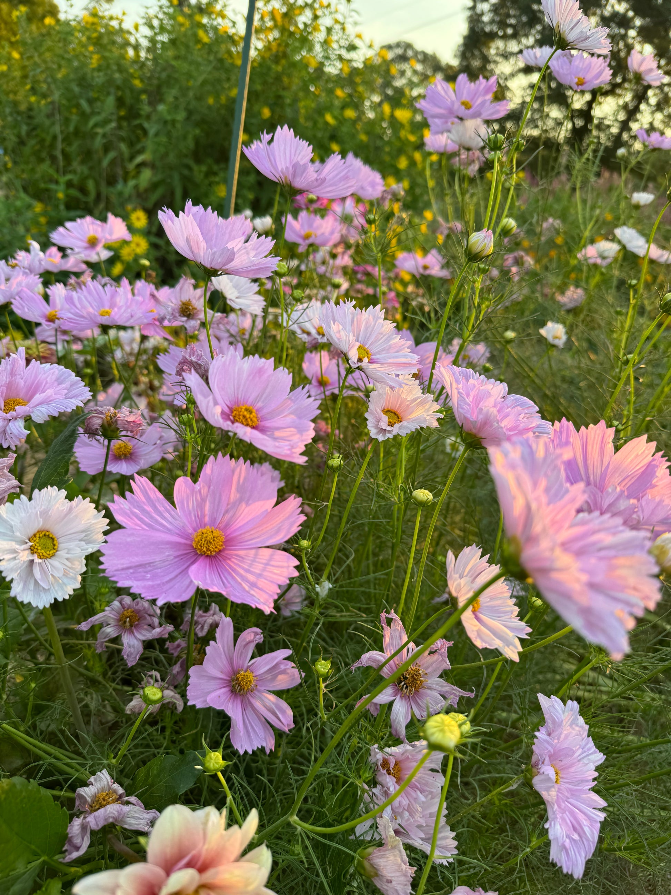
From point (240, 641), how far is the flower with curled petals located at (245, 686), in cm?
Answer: 1.9
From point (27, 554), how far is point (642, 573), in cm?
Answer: 21.6
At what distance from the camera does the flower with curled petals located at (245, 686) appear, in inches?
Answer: 12.8
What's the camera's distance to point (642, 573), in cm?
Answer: 19.2
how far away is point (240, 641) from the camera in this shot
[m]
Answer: 0.324
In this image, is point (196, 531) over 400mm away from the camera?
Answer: no
